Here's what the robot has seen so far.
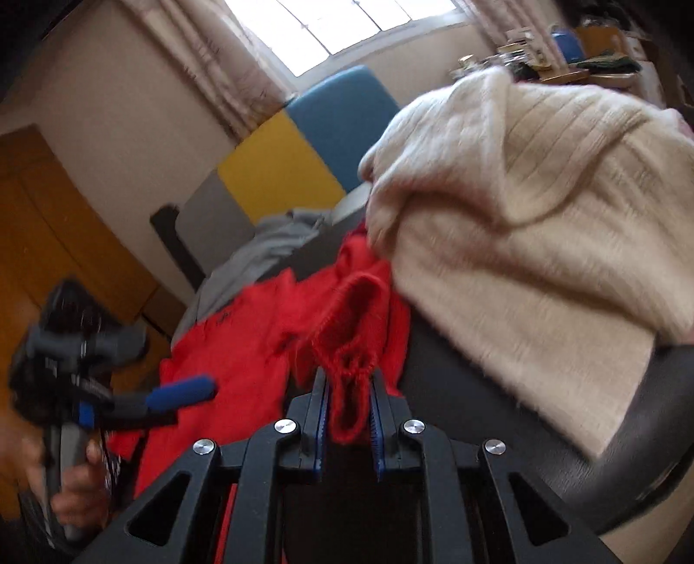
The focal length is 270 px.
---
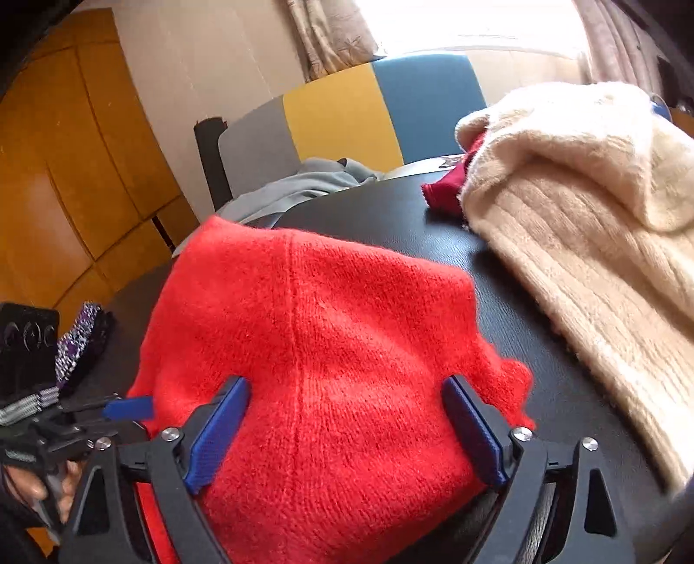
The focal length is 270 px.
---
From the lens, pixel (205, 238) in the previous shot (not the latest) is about 106 cm away.
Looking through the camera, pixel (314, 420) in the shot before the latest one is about 8 cm away.
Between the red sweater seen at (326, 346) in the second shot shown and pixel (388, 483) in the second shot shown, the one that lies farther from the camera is the red sweater seen at (326, 346) in the second shot shown.
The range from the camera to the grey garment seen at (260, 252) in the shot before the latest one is 85 cm.
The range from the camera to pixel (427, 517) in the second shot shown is 7 cm.
